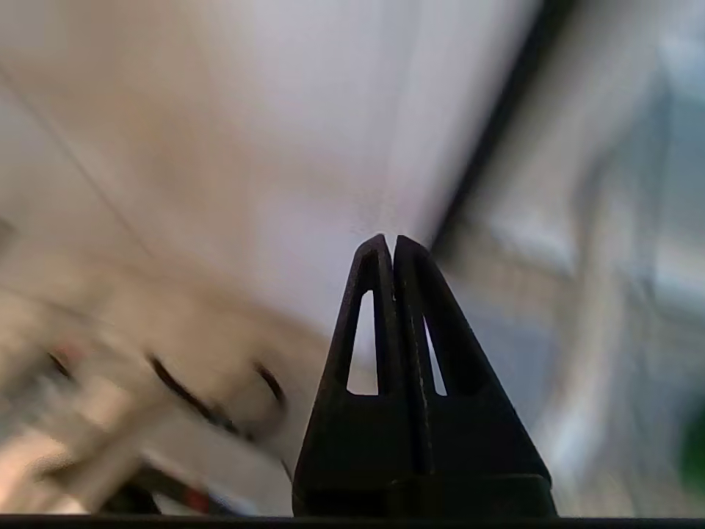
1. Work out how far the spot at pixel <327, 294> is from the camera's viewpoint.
0.823 m.
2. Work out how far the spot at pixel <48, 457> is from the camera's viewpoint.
1.004 m.
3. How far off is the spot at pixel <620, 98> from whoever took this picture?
0.313 m.
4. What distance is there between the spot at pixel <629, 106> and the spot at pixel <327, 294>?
0.577 m.
